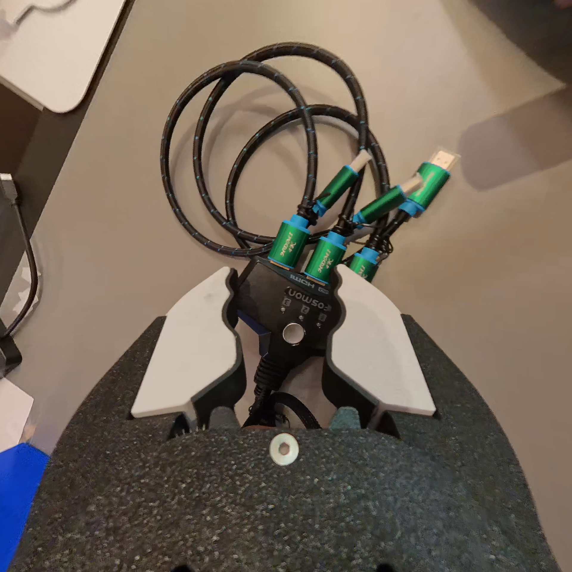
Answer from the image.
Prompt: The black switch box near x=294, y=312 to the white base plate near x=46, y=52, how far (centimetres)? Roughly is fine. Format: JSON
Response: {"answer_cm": 34}

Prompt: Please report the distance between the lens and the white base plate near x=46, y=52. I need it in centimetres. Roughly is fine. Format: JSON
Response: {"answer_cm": 22}

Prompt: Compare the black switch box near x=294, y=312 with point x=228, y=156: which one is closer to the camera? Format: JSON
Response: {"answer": "black switch box near x=294, y=312"}

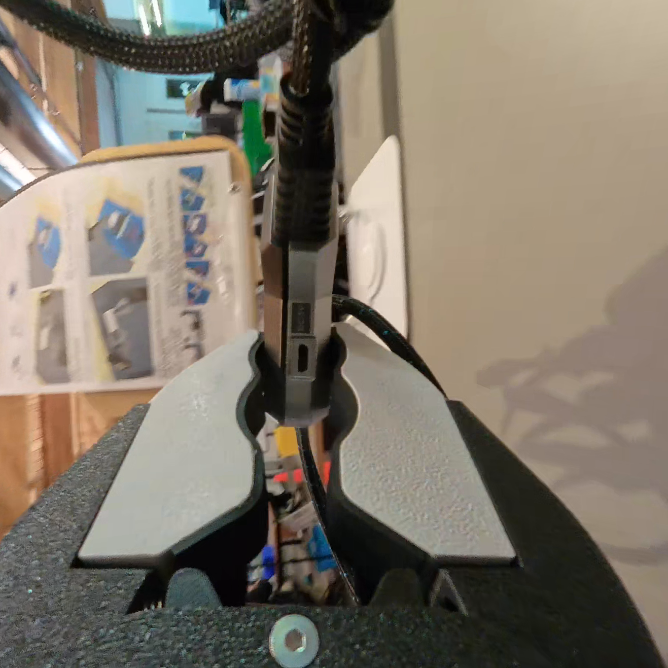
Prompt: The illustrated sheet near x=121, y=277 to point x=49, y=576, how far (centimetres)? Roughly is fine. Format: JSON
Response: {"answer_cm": 51}

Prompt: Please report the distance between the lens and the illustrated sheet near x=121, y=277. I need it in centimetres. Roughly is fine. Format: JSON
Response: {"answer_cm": 50}

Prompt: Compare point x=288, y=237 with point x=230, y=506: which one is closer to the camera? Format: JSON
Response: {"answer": "point x=230, y=506"}

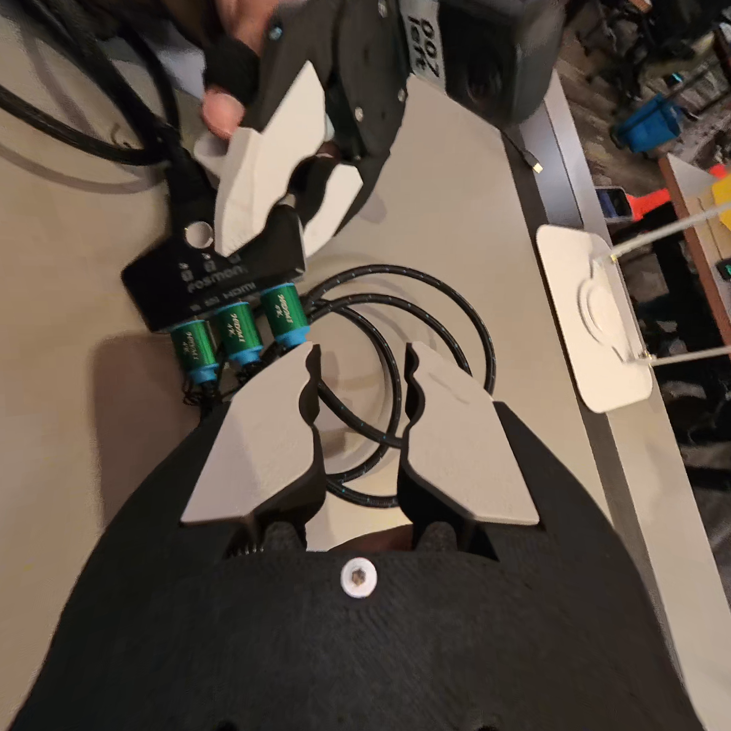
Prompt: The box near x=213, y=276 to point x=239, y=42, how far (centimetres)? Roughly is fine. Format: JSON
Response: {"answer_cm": 10}

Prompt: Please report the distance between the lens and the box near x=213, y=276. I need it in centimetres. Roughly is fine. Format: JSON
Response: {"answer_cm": 16}

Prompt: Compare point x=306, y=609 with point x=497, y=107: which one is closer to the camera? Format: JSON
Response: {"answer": "point x=306, y=609"}

